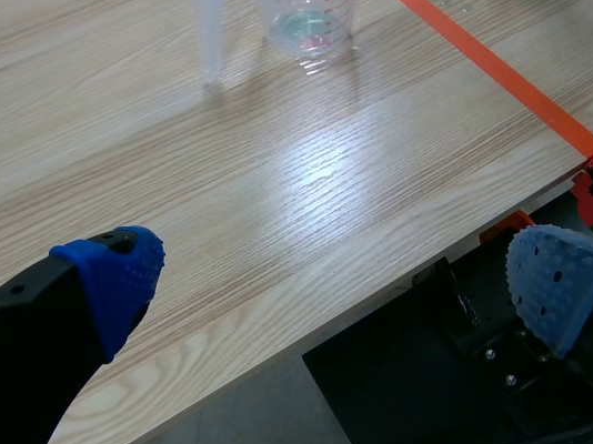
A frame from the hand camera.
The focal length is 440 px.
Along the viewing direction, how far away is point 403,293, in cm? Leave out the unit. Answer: 49.0
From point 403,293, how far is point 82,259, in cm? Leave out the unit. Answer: 44.5
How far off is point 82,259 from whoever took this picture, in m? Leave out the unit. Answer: 0.082
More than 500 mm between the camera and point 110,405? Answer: no
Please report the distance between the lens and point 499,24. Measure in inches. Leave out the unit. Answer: 14.4
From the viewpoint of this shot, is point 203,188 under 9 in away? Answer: no
